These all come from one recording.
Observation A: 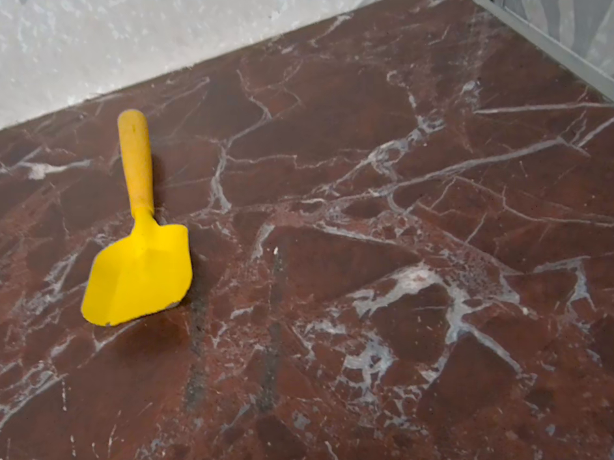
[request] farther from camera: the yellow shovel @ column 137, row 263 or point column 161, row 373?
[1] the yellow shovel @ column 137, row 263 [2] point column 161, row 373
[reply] 1
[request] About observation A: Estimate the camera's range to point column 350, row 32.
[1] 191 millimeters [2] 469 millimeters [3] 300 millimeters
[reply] 2
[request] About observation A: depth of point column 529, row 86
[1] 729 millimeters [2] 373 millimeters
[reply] 2
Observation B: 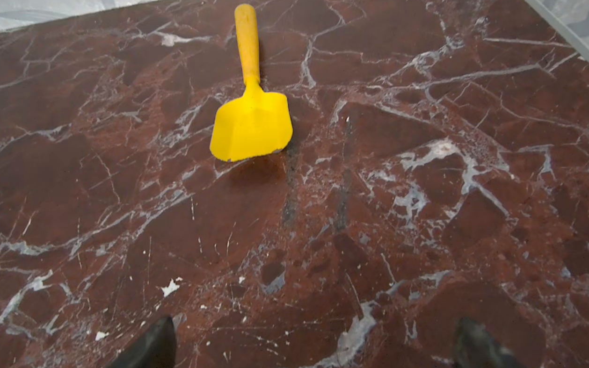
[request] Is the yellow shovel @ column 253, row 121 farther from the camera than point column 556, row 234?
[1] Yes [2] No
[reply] 1
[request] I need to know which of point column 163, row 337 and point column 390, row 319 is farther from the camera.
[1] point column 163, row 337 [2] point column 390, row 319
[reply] 2
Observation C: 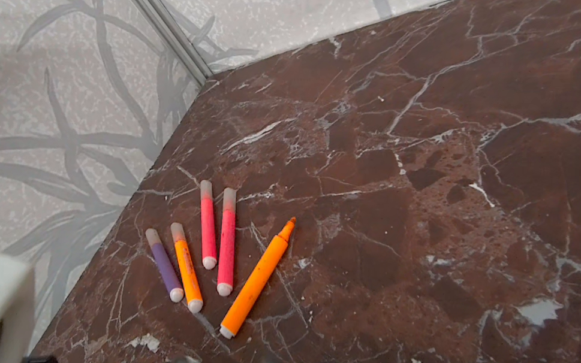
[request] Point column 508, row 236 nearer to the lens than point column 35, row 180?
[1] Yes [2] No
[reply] 1
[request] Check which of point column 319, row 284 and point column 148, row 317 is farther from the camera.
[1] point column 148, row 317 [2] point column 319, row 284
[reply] 1
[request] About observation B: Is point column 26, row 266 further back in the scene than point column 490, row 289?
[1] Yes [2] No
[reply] 1
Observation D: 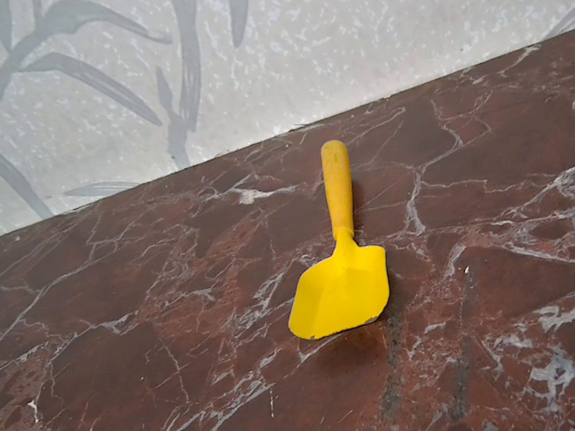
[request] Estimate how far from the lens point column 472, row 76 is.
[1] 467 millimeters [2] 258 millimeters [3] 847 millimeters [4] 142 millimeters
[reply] 1
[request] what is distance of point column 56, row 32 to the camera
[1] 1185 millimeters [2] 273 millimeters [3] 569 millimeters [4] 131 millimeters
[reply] 3
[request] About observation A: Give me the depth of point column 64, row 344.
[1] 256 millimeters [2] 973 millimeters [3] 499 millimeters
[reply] 1
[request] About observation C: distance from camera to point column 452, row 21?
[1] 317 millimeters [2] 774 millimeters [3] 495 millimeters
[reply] 3
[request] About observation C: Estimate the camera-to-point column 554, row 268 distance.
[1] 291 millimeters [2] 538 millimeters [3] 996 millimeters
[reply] 1
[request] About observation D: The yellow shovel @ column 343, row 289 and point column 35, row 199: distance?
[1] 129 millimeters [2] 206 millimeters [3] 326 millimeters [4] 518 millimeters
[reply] 4
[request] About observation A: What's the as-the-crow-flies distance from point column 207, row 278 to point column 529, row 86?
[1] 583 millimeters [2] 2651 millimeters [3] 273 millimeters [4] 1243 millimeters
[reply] 3
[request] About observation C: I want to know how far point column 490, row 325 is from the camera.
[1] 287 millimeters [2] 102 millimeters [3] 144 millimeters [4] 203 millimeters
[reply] 1
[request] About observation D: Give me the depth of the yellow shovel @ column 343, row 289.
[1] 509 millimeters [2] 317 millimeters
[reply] 2
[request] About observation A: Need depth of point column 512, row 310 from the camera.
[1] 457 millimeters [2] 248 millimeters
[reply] 2
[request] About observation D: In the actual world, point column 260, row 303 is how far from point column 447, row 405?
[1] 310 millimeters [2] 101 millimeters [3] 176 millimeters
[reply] 3
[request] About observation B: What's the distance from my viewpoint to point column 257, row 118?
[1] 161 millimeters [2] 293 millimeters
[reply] 2
